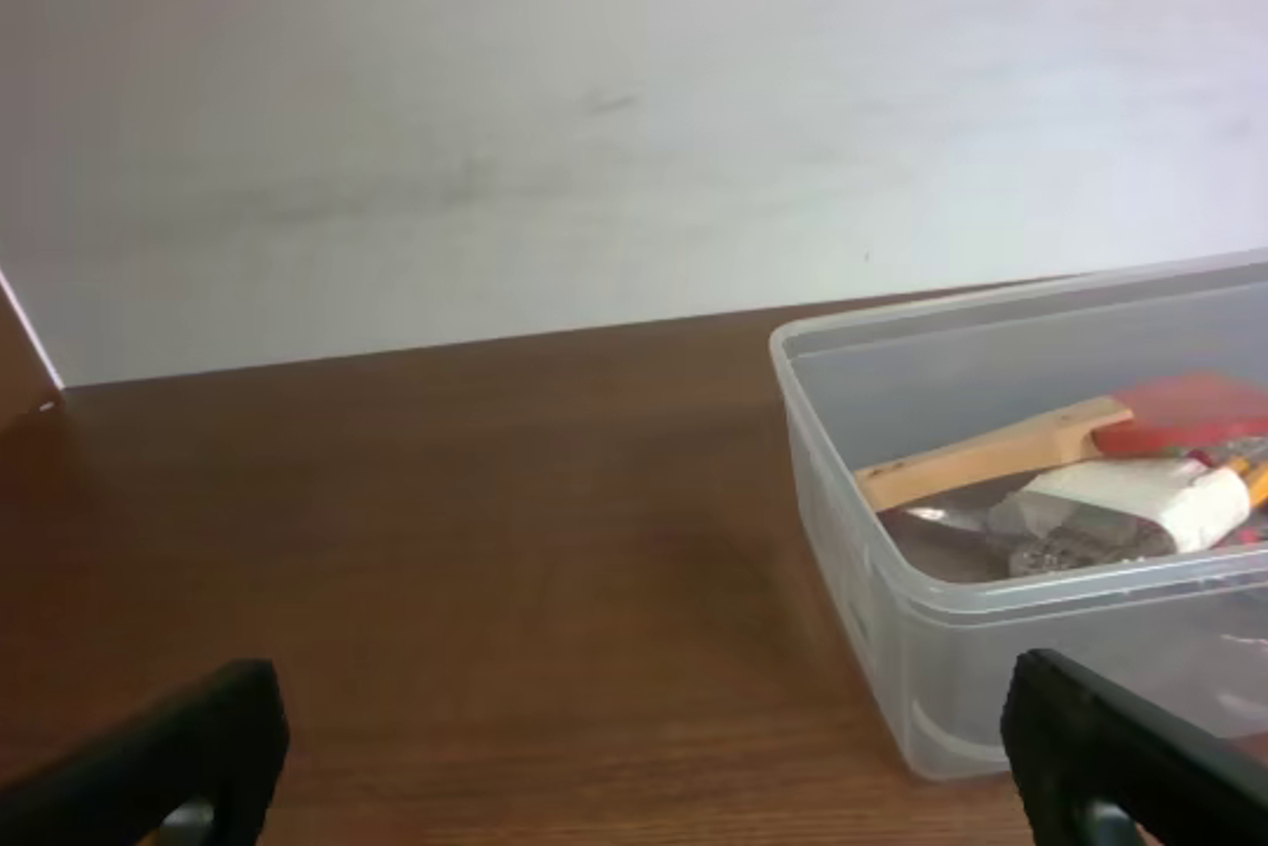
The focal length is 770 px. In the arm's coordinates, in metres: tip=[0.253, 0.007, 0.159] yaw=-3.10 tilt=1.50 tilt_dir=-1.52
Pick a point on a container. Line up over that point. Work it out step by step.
Container: pixel (1245, 633)
Spot straight below the gripper: below the picture
Error right in the picture ~ 0.162 m
Error up in the picture ~ 0.093 m
Picture right, in the arm's axes = (cos(yaw), sin(yaw)) = (cos(-3.10), sin(-3.10)) = (-0.999, -0.042)
Picture up, in the arm's axes = (-sin(yaw), cos(yaw)) = (0.042, -0.999)
Move = error right * picture right + error up * picture up = 0.162 * (-0.999, -0.042) + 0.093 * (0.042, -0.999) = (-0.158, -0.100) m
Target = tip + move = (0.253, 0.007) + (-0.158, -0.100) = (0.095, -0.093) m
Distance to move = sqrt((-0.158)**2 + (-0.100)**2) = 0.187 m
Lined up to begin with (within 0.02 m)? 0.187 >= 0.02, so no
